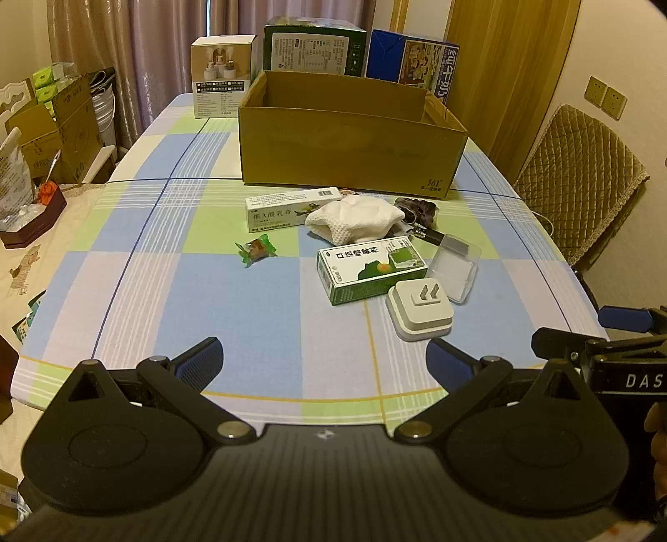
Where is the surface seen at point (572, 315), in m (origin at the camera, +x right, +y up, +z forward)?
(0.372, -0.076, 0.353)

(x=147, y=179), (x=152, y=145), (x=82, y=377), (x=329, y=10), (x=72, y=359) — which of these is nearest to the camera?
(x=82, y=377)

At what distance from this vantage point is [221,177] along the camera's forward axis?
48.2 cm

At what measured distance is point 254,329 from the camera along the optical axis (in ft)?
1.000

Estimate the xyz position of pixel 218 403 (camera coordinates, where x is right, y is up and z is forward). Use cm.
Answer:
(-9.6, -12.5, 24.8)

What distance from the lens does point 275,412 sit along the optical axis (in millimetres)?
251

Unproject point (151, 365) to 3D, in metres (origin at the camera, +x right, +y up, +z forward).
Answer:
(-0.055, -0.032, 0.085)

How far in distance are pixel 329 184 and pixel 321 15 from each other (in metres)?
1.371

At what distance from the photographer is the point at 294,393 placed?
0.264m

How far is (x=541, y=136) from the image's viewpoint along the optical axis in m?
0.846

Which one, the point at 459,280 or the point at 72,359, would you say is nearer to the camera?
the point at 72,359

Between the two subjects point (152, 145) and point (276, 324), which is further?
point (152, 145)

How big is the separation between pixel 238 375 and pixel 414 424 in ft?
0.792

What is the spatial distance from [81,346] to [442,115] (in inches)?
24.98

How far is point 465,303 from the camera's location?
35.5cm

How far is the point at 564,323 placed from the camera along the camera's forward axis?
13.51 inches

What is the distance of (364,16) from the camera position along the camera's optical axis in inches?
47.84

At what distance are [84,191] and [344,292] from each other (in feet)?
3.495

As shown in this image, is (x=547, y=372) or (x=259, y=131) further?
(x=259, y=131)

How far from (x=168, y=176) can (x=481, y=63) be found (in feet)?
3.033

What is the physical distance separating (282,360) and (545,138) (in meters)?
1.116

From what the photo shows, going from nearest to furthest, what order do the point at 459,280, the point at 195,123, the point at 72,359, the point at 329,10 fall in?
the point at 72,359
the point at 459,280
the point at 195,123
the point at 329,10

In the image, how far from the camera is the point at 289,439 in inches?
2.24
